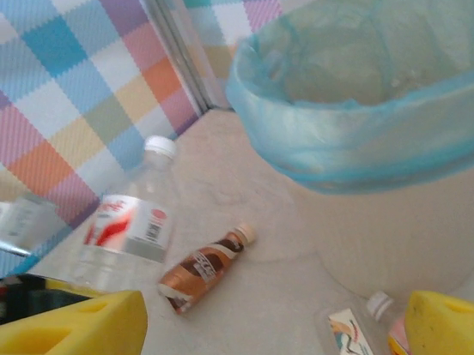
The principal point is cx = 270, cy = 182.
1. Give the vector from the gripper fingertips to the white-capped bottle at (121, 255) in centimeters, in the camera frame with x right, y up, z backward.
(-12.4, -2.5, -18.2)
